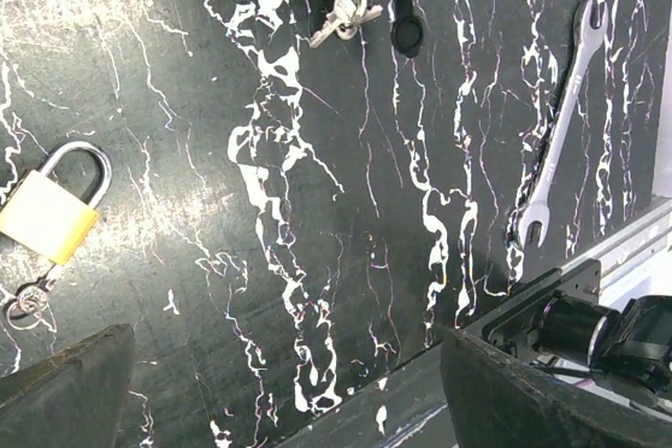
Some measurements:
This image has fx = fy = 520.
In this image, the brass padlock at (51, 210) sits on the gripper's left.
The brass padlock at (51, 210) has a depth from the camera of 23.5 centimeters.
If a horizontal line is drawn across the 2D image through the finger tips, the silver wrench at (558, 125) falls above it.
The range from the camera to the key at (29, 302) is 25.1 centimeters.
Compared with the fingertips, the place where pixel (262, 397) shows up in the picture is lower.
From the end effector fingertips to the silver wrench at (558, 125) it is 42.2 centimeters.
